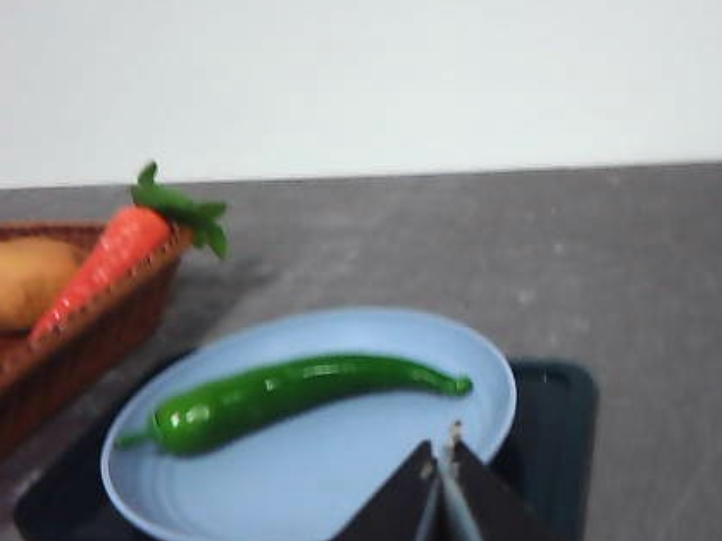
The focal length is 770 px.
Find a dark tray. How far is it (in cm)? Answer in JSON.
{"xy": [66, 512], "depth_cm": 37.4}
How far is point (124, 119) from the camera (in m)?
0.830
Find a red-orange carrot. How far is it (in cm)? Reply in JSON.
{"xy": [135, 231], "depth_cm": 50.4}
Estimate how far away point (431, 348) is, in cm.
44.0
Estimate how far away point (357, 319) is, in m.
0.463
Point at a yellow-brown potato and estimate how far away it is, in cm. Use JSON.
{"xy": [0, 283], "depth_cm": 49.9}
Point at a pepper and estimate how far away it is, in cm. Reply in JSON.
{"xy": [195, 421], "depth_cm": 38.4}
